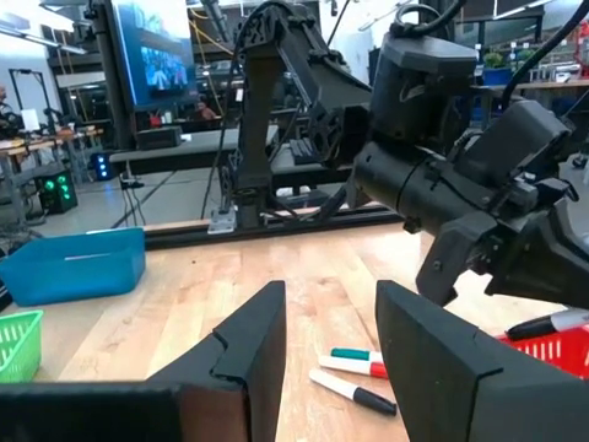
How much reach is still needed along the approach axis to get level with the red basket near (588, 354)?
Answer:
16.0 cm
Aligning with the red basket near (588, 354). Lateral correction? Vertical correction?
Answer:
right by 22.3 cm, down by 14.5 cm
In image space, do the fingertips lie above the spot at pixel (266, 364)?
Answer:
yes
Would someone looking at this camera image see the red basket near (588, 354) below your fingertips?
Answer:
yes
